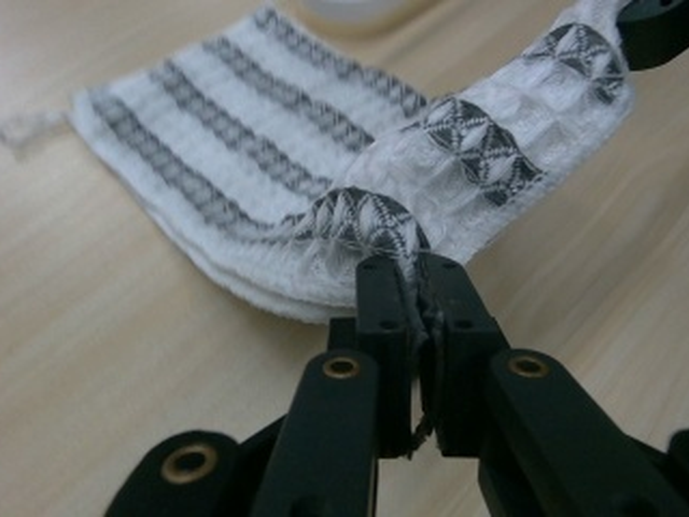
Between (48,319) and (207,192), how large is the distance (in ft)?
0.290

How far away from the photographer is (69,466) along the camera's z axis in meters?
0.172

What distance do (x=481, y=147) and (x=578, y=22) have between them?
0.190ft

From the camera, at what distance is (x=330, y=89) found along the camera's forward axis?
0.270 m

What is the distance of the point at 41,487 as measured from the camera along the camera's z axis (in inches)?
6.65

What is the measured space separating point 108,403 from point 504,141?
0.558ft

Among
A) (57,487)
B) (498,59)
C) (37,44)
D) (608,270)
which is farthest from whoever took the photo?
(37,44)

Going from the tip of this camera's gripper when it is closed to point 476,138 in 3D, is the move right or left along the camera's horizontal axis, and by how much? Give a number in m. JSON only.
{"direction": "right", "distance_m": 0.018}

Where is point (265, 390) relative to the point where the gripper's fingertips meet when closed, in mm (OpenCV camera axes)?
(-45, 43, 68)

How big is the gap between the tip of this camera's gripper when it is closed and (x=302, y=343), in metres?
0.087

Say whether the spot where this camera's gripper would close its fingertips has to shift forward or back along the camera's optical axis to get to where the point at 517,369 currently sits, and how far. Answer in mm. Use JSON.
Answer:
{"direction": "back", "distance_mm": 46}

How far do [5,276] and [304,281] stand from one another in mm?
179

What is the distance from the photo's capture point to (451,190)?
109 millimetres

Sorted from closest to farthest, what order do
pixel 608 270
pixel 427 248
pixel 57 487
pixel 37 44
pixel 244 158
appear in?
1. pixel 427 248
2. pixel 57 487
3. pixel 608 270
4. pixel 244 158
5. pixel 37 44

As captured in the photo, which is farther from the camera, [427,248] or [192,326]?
[192,326]

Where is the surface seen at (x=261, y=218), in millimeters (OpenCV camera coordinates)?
(-39, -19, 222)

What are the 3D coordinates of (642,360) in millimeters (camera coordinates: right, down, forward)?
(115, 40, 174)

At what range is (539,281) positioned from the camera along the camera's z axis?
19.5 centimetres

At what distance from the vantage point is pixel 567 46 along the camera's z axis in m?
0.132

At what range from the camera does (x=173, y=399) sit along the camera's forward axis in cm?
18.2

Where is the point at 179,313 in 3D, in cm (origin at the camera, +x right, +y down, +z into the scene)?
(-6.9, 2.3, 20.1)

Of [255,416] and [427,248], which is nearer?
[427,248]

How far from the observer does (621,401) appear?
0.548 feet

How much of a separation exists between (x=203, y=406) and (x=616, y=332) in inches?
6.46

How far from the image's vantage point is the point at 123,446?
17.4 centimetres

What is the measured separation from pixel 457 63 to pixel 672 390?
0.205 metres

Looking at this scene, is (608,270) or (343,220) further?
(608,270)
